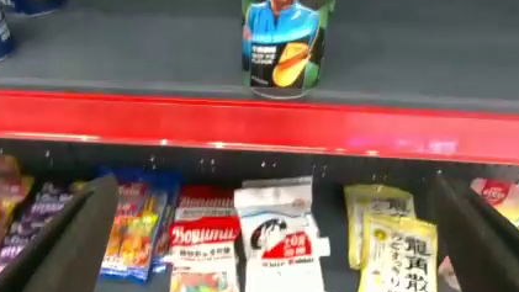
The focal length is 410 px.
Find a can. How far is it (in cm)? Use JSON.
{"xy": [286, 5], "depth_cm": 26.6}
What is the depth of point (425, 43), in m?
0.39
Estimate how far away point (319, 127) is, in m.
0.33
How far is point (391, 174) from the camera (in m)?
0.81
